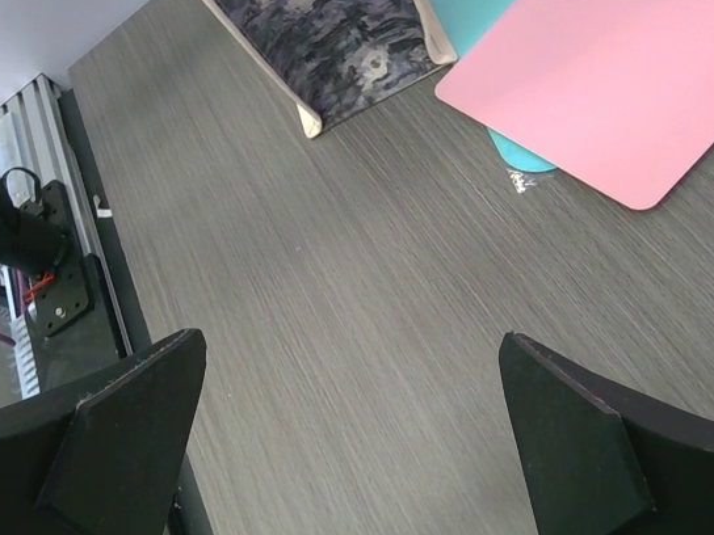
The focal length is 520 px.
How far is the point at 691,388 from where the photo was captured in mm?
321

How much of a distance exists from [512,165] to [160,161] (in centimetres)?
38.4

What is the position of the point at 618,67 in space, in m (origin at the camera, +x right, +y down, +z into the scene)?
(0.207, -0.159, 0.408)

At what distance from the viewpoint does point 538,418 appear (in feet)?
0.382

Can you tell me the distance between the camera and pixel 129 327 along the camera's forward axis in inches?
20.72

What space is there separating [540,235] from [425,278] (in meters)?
0.093

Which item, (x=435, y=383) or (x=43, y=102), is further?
(x=43, y=102)

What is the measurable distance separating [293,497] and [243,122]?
0.376m

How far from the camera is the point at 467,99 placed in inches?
17.86

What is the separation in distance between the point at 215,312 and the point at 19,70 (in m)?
0.518

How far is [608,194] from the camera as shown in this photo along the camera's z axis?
375 millimetres

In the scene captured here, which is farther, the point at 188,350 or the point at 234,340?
the point at 234,340

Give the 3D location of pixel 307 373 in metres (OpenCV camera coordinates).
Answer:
(-0.041, 0.088, 0.425)

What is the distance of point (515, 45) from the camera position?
17.86 inches

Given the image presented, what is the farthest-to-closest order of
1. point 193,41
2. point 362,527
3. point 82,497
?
1. point 193,41
2. point 362,527
3. point 82,497

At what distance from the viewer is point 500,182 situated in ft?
1.371

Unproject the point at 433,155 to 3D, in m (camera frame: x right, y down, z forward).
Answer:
(0.067, -0.097, 0.450)

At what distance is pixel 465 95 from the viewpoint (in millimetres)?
455

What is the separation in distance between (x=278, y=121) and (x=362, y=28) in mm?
133

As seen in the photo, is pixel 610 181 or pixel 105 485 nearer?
pixel 105 485

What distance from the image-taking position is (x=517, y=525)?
331 millimetres

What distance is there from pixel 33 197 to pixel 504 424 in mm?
605

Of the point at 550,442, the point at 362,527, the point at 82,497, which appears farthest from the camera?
the point at 362,527
